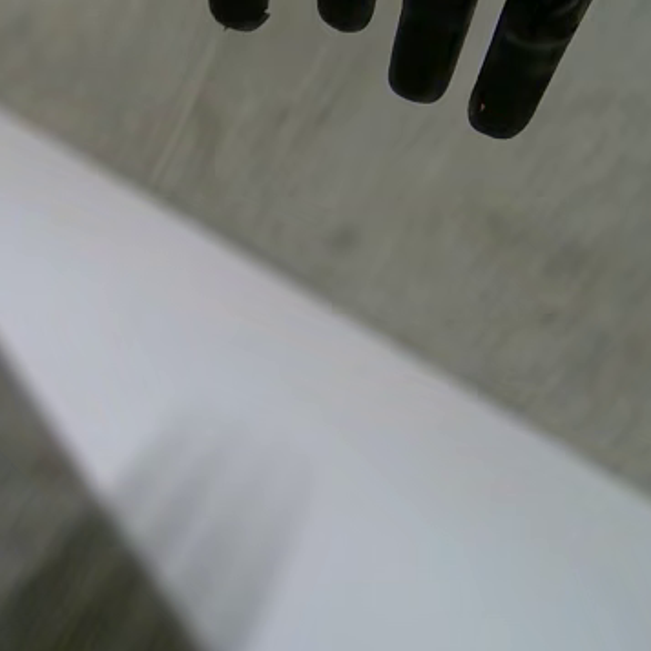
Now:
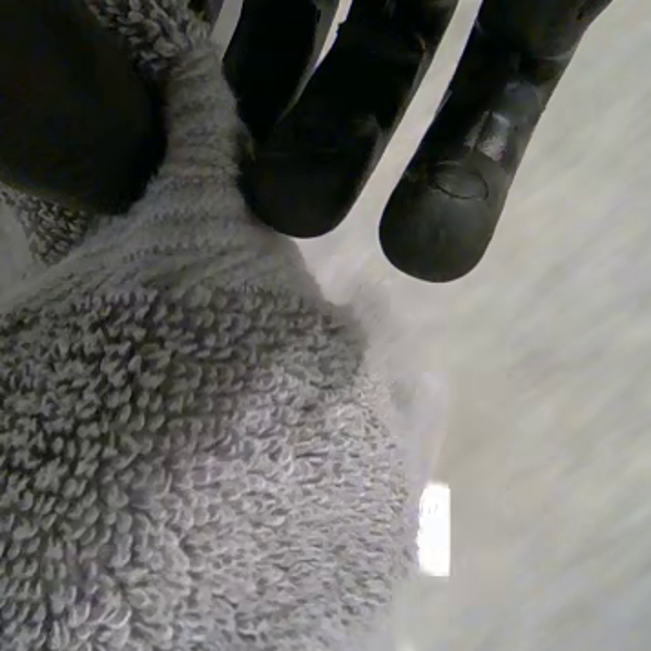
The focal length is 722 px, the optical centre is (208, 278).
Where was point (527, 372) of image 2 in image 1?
out of view
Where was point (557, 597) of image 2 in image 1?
out of view
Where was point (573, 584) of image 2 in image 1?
out of view
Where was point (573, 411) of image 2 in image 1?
out of view
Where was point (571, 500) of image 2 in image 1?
out of view
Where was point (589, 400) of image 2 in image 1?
out of view
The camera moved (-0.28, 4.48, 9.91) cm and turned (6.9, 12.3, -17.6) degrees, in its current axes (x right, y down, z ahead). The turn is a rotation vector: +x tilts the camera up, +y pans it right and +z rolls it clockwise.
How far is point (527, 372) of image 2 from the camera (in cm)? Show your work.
Same point in image 1: out of view, so can't triangulate
Estimated depth ≈ 57.4 cm
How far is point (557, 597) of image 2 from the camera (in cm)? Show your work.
Same point in image 1: out of view, so can't triangulate
Estimated depth ≈ 58.2 cm
